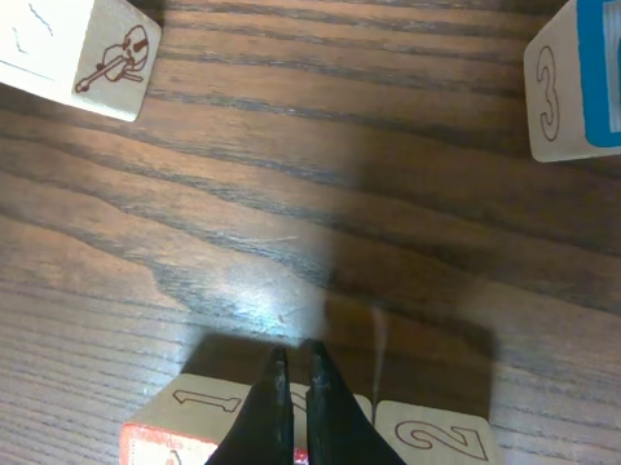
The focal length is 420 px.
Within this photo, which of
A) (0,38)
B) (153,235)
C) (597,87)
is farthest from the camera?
(153,235)

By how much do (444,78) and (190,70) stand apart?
7.0 cm

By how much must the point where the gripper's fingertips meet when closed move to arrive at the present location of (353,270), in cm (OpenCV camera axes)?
(1.8, -2.4, 2.2)

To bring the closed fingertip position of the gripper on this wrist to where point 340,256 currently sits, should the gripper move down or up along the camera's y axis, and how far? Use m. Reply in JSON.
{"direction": "up", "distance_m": 0.028}

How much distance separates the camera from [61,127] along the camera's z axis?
0.129 meters

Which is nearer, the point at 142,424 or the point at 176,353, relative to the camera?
the point at 142,424

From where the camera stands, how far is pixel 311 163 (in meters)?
0.116

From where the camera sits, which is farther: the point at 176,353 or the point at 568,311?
the point at 176,353

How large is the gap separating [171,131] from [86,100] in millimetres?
26

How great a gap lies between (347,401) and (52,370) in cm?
11.7

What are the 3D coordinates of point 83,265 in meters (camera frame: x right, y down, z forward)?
(-0.074, 0.011, 0.132)

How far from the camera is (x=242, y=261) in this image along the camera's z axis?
0.122 meters

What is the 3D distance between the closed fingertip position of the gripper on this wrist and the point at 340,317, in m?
0.029

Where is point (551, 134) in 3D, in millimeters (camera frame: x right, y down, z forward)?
(52, -21, 92)

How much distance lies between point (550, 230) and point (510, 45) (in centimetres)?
4.7

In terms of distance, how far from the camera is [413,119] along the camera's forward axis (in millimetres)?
111

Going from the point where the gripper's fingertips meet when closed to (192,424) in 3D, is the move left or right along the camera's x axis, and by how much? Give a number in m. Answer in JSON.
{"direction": "left", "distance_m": 0.023}

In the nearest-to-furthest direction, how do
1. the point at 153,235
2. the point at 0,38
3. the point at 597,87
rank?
the point at 597,87
the point at 0,38
the point at 153,235

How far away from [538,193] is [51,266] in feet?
0.481

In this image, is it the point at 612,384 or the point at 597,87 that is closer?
the point at 597,87

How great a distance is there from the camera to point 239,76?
118 mm

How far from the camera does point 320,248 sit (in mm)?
118

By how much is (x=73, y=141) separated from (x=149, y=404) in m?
0.084

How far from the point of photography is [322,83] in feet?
0.373

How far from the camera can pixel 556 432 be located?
111 millimetres

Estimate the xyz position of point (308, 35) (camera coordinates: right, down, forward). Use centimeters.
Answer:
(-0.1, -5.4, 11.3)

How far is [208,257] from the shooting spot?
12.4 centimetres
